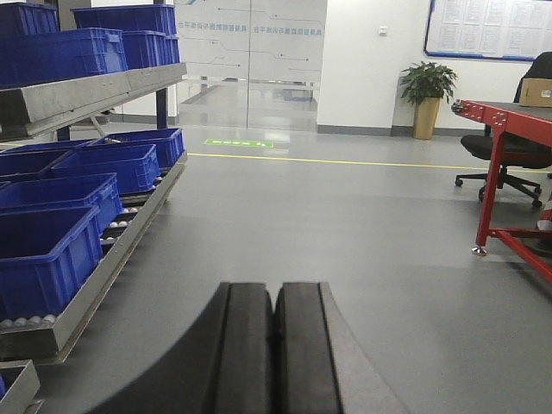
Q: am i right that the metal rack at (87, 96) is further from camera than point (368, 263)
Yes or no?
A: No.
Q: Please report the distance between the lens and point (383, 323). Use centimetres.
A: Around 166.4 centimetres.
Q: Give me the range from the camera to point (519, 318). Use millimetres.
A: Around 1740 millimetres.
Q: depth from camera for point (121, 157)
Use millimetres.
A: Around 2189 millimetres.
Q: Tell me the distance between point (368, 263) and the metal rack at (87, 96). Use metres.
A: Around 1.514 metres.
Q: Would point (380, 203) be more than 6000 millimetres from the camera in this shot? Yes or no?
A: No.
